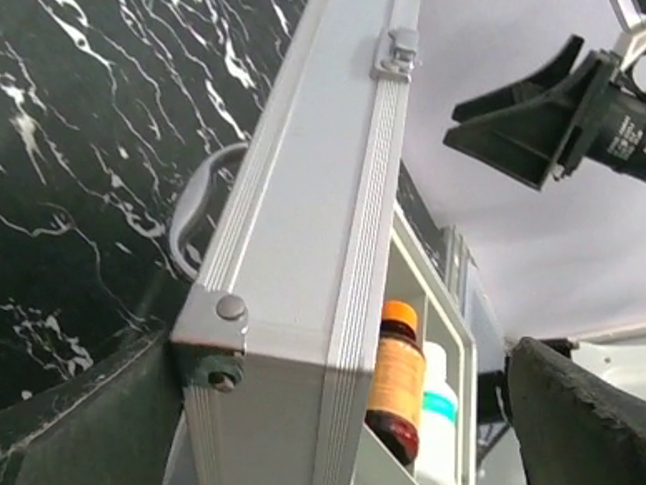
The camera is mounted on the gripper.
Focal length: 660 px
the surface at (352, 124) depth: 19.1 cm
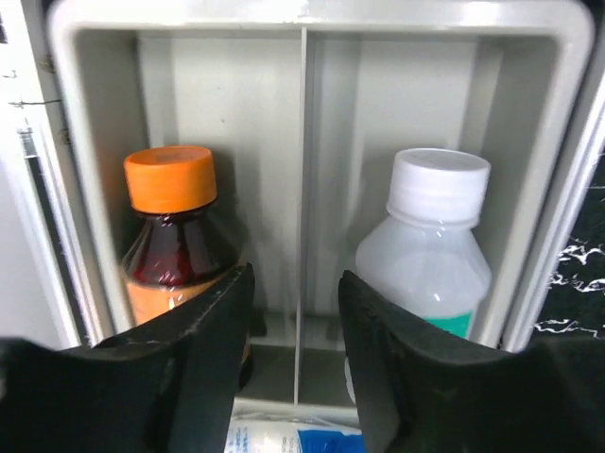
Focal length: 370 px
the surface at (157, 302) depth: 13.6 cm
